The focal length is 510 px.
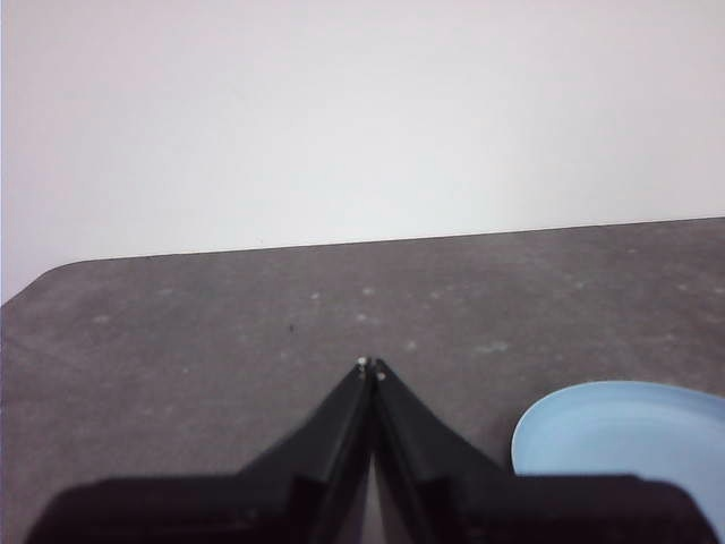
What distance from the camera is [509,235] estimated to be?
83.9cm

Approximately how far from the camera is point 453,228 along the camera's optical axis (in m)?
0.842

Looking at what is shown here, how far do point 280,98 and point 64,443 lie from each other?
0.520 meters

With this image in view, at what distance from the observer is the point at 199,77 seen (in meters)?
0.704

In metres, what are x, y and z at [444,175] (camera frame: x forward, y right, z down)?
(0.806, 0.115, -0.153)

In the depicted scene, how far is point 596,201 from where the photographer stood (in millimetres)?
866

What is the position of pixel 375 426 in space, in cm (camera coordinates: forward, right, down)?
(11.1, 0.1, 3.3)

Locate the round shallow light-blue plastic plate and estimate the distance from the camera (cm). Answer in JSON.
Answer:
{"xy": [634, 436], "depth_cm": 36.6}

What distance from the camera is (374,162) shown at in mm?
782

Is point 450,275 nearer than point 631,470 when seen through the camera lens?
No

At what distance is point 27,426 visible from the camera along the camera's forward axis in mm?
400

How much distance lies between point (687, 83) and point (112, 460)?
910 millimetres

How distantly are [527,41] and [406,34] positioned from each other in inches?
7.03

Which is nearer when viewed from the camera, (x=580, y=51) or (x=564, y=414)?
(x=564, y=414)

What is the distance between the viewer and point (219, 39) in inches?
27.19

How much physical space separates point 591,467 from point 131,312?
499 millimetres

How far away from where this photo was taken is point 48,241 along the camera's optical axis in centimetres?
74.9

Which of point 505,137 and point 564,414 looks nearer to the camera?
point 564,414
